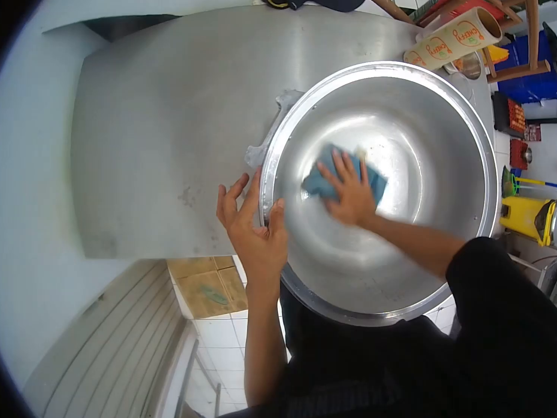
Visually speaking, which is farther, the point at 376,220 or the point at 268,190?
the point at 376,220

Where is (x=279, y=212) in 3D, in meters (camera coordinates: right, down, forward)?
(0.001, 0.005, 0.332)

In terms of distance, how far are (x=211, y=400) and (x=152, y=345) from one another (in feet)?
5.030

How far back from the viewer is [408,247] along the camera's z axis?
43.1 cm

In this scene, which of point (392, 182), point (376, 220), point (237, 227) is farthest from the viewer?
point (392, 182)

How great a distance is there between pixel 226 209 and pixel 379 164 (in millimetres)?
398

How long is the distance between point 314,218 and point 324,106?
0.838ft

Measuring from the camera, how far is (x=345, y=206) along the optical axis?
483 mm

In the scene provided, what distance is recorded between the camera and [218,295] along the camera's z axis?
1474mm

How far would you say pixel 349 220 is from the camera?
47.6 cm

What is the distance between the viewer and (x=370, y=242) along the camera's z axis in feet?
2.003

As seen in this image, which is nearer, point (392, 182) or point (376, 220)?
point (376, 220)

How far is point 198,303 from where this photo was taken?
149.3 centimetres

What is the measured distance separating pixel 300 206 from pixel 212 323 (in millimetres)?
1468

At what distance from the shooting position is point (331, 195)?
493 millimetres

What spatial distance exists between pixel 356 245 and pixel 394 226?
16.8 cm

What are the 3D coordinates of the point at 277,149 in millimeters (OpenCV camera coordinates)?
(-4, -85, 325)

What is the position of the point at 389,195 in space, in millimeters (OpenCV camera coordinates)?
(282, -35, 541)

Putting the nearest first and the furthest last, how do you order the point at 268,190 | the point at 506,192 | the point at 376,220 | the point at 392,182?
the point at 268,190 < the point at 376,220 < the point at 392,182 < the point at 506,192

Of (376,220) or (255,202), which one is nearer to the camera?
(255,202)

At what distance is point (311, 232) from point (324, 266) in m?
0.087

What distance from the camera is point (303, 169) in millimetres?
502

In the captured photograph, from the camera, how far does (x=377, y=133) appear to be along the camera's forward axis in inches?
19.71
